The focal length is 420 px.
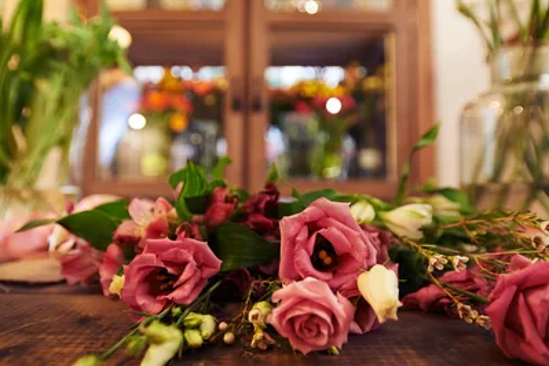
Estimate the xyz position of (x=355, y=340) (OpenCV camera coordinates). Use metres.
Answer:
(0.05, 0.11, 0.28)

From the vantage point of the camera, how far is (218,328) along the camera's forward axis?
0.27 m

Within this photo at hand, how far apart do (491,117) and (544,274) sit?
1.68 ft

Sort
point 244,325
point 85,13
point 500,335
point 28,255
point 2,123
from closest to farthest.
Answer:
point 500,335, point 244,325, point 28,255, point 2,123, point 85,13

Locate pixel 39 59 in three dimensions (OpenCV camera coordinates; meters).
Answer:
(-0.42, -0.22, 0.73)

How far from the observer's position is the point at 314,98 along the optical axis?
1.65m

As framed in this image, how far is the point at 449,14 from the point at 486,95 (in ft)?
3.65

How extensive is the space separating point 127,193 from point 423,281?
131cm

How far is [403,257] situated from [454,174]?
4.35 ft

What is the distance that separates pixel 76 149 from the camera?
0.85m

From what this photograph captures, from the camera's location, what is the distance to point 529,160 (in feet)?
2.03

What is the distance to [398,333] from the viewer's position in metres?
0.30

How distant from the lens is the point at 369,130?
5.47 feet

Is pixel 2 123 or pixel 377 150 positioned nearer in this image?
pixel 2 123

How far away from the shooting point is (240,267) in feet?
1.04

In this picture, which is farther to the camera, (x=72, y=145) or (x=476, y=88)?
(x=476, y=88)

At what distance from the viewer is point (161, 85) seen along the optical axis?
1.67 metres

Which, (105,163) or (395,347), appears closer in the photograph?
(395,347)

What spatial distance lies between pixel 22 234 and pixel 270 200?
0.34 metres

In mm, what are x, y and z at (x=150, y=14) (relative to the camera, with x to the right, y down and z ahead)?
(-462, -627, 1549)

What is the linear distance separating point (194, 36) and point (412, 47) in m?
0.83

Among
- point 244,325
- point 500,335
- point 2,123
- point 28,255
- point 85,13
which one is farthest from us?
point 85,13

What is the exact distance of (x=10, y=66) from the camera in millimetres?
743
